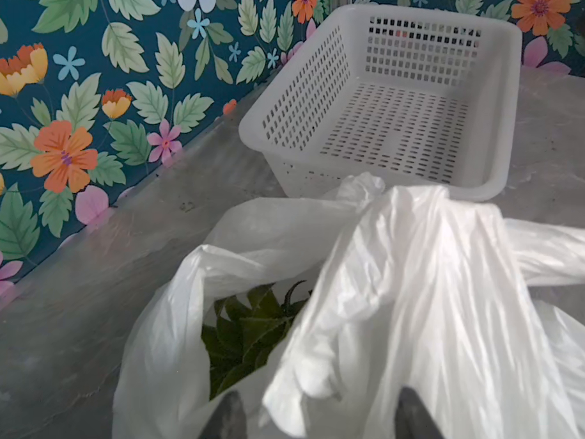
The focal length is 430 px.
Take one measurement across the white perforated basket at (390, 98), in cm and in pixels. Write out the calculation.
True size ≈ 28.5 cm
Edge pixels: (258, 99), (515, 104)
Size in pixels = sqrt((515 - 258)^2 + (104 - 99)^2) = 257 px
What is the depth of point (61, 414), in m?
0.359
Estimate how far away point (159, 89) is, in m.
0.559
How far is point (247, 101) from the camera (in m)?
0.711
